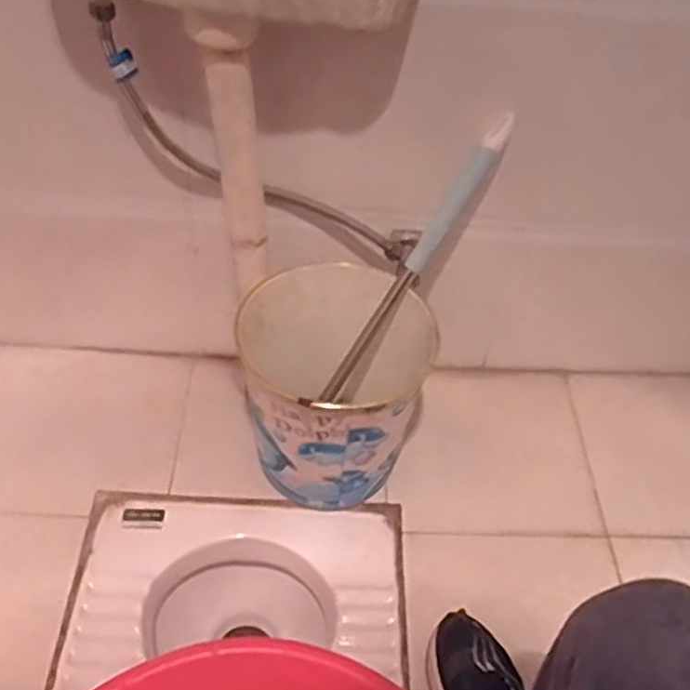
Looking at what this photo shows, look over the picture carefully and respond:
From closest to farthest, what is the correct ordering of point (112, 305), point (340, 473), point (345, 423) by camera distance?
point (345, 423) → point (340, 473) → point (112, 305)

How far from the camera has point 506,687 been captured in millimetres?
795

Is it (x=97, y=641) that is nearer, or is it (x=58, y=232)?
(x=97, y=641)

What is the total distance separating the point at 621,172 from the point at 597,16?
24.6 centimetres

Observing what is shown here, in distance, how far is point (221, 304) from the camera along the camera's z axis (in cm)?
114.7

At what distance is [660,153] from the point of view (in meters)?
1.03

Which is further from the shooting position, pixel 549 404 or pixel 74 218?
pixel 549 404

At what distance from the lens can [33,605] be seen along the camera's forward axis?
2.976 ft

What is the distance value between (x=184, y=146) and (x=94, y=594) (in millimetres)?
582

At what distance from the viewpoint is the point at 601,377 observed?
127.4cm

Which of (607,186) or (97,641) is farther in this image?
(607,186)

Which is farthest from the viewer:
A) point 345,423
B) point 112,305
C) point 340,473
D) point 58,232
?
point 112,305

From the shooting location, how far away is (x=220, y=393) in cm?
116.5

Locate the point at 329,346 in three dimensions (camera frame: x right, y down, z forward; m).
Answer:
(-0.023, 0.003, 1.077)

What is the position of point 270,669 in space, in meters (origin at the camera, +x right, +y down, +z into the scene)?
(-0.077, 0.333, 0.740)

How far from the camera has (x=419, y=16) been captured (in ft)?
2.75

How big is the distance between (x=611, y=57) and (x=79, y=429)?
888 mm

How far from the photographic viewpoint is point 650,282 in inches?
46.98

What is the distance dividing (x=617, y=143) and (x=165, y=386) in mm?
759

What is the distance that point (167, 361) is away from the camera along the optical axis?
47.50 inches

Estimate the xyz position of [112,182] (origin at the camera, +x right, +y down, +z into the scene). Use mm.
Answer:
(-314, -219, 997)

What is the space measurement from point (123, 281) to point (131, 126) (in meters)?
0.28

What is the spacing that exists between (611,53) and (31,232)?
32.26 inches
